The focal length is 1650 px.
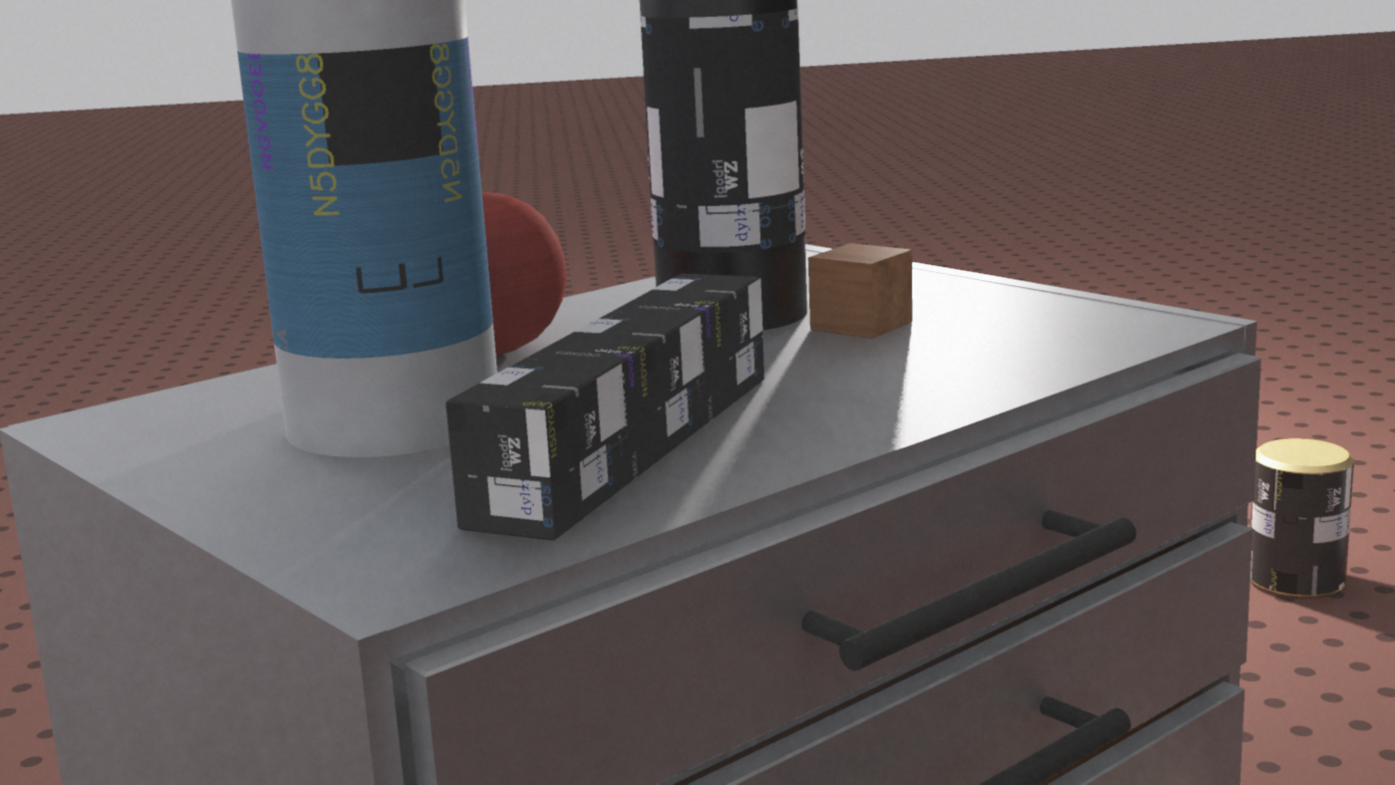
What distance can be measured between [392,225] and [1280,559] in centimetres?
89.8

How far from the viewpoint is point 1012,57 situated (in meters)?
5.496

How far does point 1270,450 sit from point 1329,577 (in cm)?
10.7

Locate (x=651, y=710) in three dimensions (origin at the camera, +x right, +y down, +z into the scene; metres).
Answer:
(-0.015, 0.105, 0.547)

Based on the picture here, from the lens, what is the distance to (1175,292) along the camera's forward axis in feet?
7.451

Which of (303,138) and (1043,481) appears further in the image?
(1043,481)

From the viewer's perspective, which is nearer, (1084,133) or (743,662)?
(743,662)

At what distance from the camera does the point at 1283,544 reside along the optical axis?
4.213 ft

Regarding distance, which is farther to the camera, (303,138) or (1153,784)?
(1153,784)

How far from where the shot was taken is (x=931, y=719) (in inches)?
25.47

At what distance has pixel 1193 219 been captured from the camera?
274.6 cm

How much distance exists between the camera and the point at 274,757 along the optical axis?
21.62 inches

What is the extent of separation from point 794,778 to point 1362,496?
1063 mm

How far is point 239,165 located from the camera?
3.919 meters

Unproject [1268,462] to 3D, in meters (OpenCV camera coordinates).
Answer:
(0.442, 0.054, 1.281)

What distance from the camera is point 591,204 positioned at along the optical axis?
10.398ft
